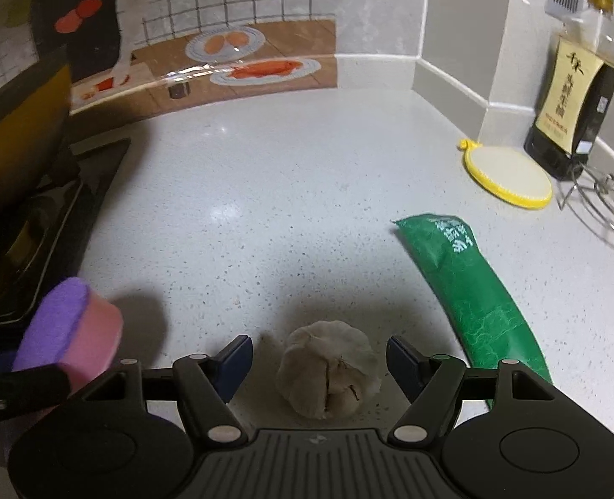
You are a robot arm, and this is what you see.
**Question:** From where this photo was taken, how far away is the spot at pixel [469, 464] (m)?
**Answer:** Approximately 0.042 m.

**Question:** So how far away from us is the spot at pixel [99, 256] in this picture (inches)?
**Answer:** Approximately 9.7 in.

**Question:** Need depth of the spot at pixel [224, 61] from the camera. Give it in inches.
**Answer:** Approximately 16.3 in.

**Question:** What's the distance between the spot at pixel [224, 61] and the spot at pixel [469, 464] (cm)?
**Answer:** Approximately 52.1 cm.

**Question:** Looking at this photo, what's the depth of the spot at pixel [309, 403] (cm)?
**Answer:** Approximately 14.2 cm.

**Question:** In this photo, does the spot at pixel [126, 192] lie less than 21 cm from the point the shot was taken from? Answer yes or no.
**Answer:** No.

